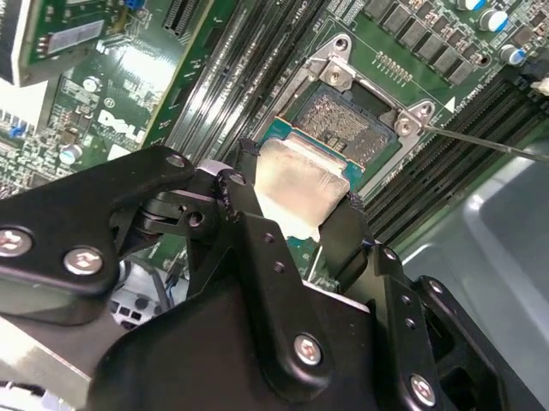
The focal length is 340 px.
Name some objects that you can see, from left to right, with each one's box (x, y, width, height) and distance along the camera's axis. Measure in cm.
- green motherboard: [0, 0, 549, 200], 15.7 cm
- green circuit board: [28, 0, 90, 63], 10.3 cm
- silver cylindrical capacitor: [58, 144, 25, 21], 18.5 cm
- silver cylindrical capacitor: [82, 76, 20, 16], 16.8 cm
- silver cylindrical capacitor: [479, 9, 30, 24], 14.4 cm
- silver cylindrical capacitor: [500, 45, 27, 21], 15.2 cm
- white plastic connector: [531, 77, 18, 20], 15.1 cm

